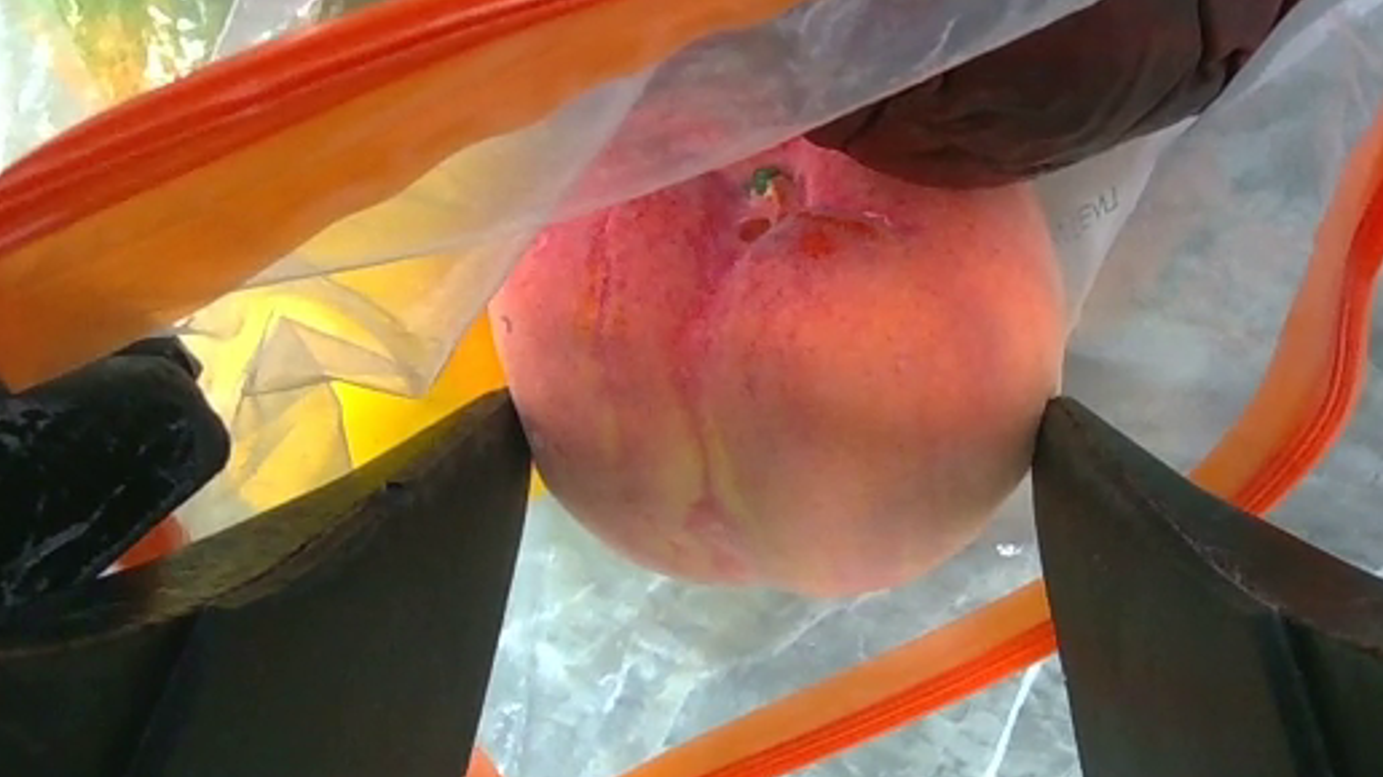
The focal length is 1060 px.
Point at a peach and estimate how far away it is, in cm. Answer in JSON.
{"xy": [783, 363], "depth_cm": 12.3}
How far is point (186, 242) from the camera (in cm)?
7.1
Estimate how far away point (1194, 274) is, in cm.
17.5
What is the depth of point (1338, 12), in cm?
15.8
